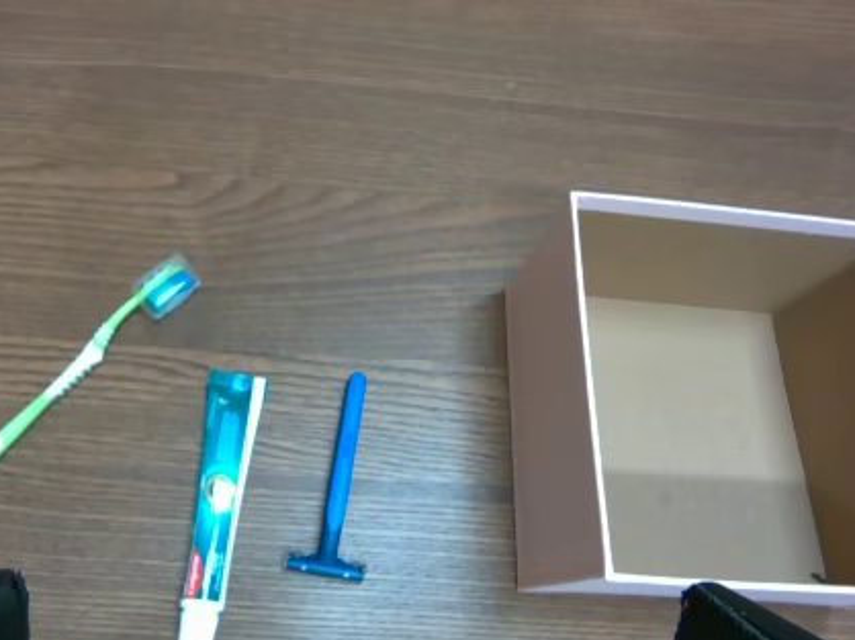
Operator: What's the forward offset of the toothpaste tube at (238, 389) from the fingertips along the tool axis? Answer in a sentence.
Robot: Depth-wise, along the approach, the toothpaste tube at (238, 389) lies in front of the fingers by 10.1 in.
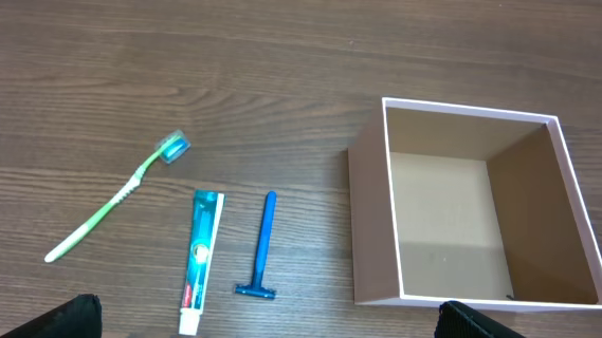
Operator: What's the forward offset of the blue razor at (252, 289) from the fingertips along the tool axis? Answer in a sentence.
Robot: Depth-wise, along the approach, the blue razor at (252, 289) lies in front of the fingers by 7.6 in.
